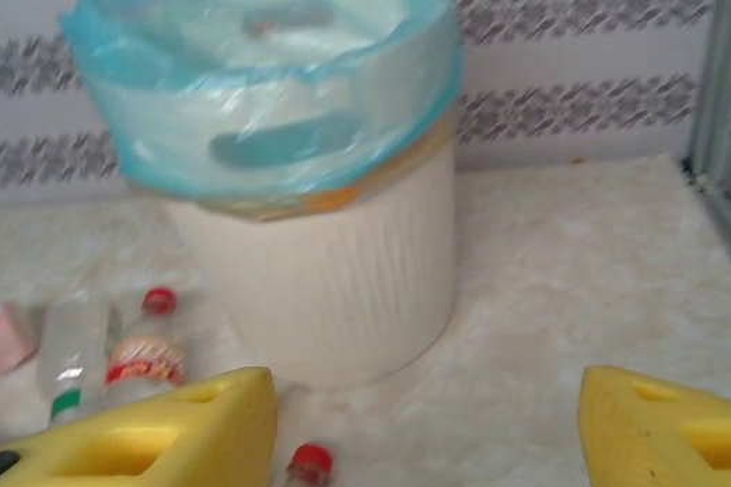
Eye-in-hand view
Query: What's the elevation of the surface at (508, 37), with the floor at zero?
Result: 173 mm.
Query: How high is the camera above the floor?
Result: 414 mm.
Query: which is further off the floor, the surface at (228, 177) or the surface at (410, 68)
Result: The surface at (410, 68).
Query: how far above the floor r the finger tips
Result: 332 mm.
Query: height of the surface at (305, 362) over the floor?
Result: 34 mm.
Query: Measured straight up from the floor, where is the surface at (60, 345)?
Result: 52 mm.
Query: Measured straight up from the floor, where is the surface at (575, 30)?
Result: 174 mm.
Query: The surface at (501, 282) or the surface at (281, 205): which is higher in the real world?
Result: The surface at (281, 205).
